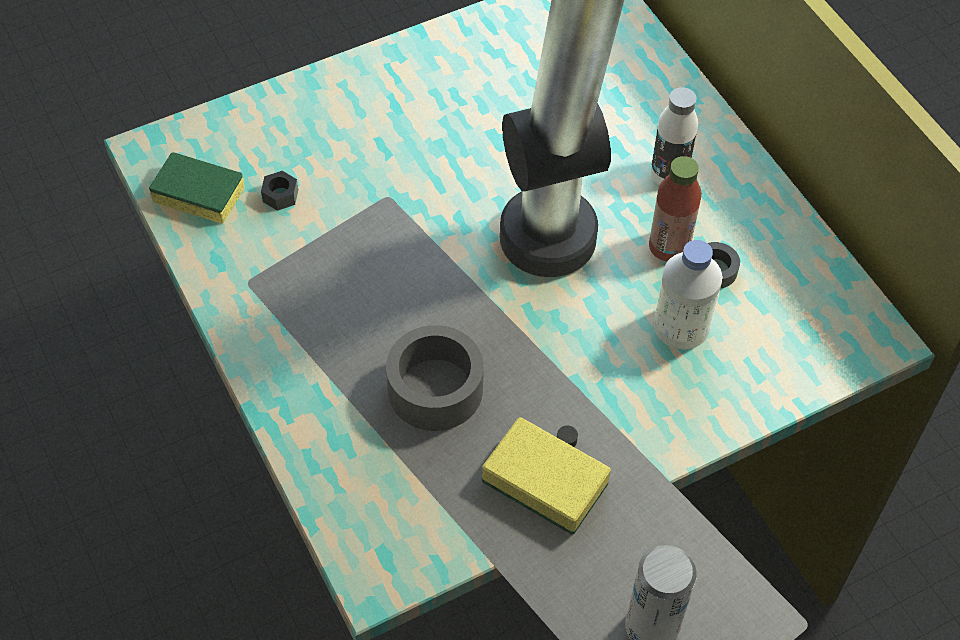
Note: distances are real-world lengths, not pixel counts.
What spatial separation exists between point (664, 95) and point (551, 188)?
0.328 m

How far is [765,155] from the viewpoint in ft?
5.930

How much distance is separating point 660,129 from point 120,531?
1081 millimetres

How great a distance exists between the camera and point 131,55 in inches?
111.18

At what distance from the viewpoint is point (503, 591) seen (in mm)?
2229

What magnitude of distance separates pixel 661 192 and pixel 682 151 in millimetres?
103

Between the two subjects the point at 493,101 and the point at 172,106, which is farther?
the point at 172,106

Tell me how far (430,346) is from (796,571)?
2.942 ft

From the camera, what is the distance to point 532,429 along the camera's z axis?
5.100ft

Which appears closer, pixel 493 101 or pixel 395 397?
pixel 395 397

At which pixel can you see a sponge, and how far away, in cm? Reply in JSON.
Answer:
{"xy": [545, 475], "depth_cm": 152.5}

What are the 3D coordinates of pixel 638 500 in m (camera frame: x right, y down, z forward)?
(0.163, 0.186, 1.547)

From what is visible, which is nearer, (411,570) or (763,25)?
(411,570)

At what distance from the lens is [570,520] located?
1.500 meters

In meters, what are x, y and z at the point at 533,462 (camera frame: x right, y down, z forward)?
(0.055, 0.145, 1.533)

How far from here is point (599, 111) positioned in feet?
5.123

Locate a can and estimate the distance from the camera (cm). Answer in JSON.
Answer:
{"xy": [660, 594], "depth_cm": 134.7}

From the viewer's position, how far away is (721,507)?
2311 millimetres

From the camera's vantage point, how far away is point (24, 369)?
243.5 cm
